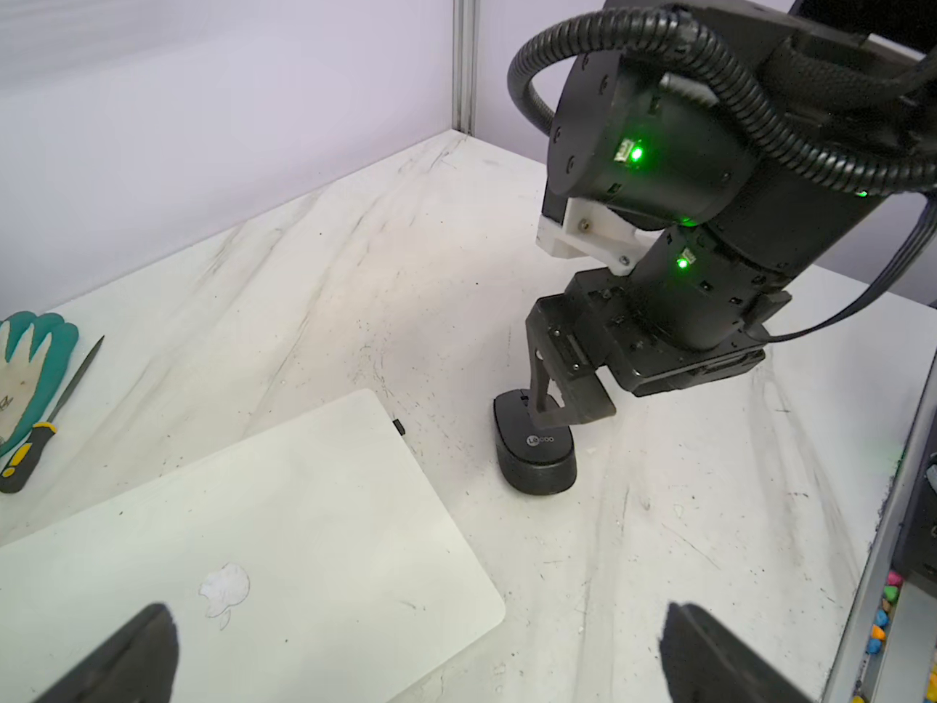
Please say distance from gripper finger tip until the black mouse @ (534, 450). No need to be exact. 28 cm
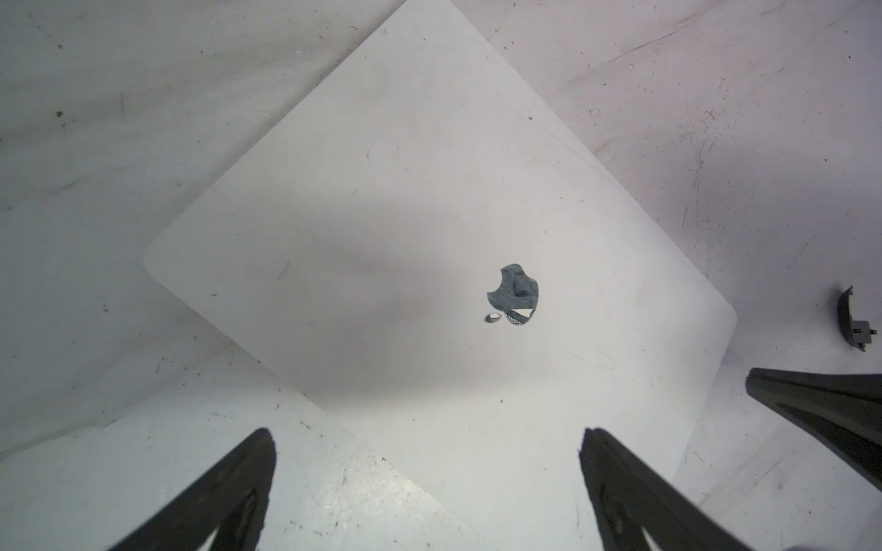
Please say distance from gripper finger tip until the dark apple logo @ (512, 299). No need to be exact. 10 cm
